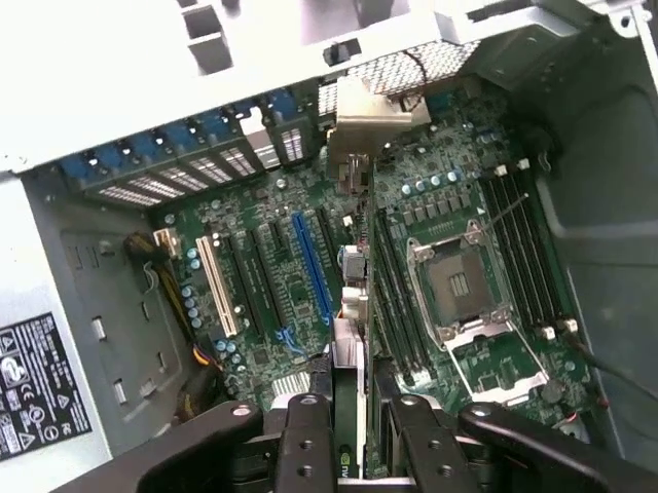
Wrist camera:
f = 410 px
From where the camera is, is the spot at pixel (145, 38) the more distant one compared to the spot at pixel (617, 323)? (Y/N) Y
